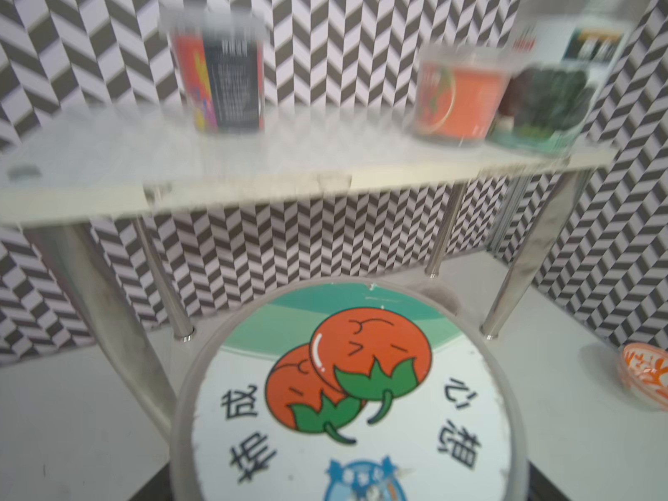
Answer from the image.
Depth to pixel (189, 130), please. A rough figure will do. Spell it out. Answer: Twenty-five centimetres.
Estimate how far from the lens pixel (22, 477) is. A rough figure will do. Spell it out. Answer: Thirty-two centimetres.
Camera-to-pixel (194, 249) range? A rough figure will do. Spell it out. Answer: Forty-eight centimetres.
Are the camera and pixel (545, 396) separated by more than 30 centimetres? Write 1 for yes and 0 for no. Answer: 1
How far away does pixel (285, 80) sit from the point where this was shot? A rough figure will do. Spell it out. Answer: Forty-three centimetres.
